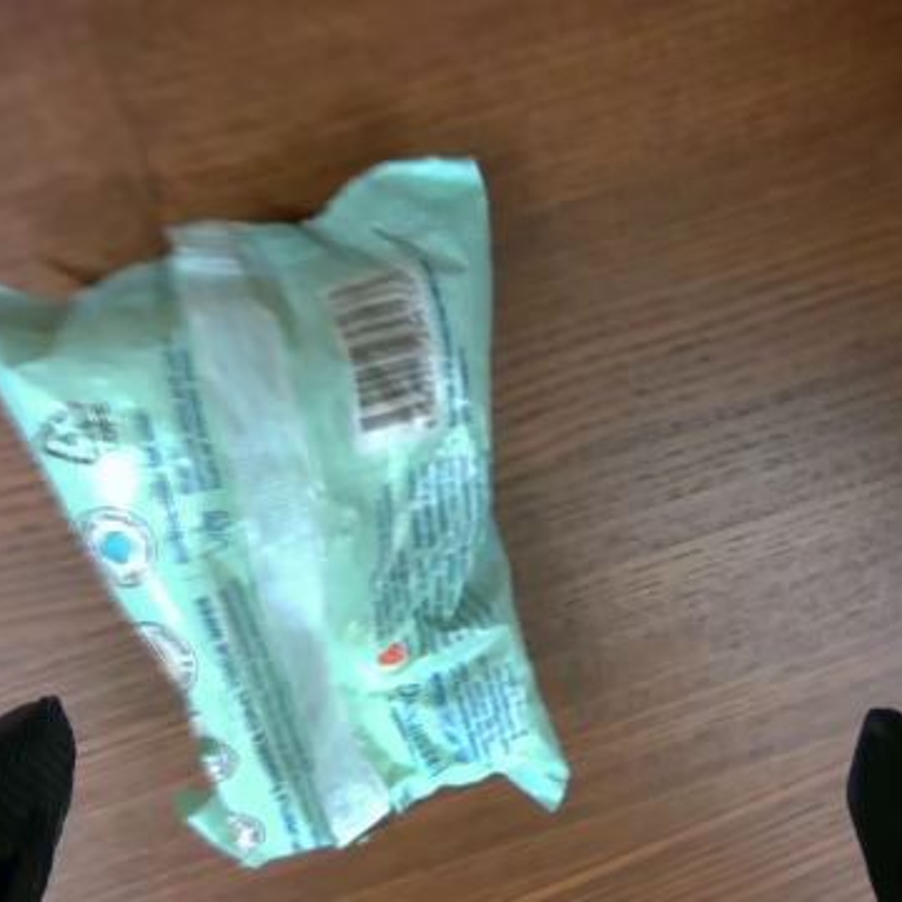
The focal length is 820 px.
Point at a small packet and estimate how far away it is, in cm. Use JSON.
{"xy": [244, 397], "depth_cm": 12.1}
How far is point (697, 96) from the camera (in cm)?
15.6
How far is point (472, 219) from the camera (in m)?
0.137
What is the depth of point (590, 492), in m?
0.180
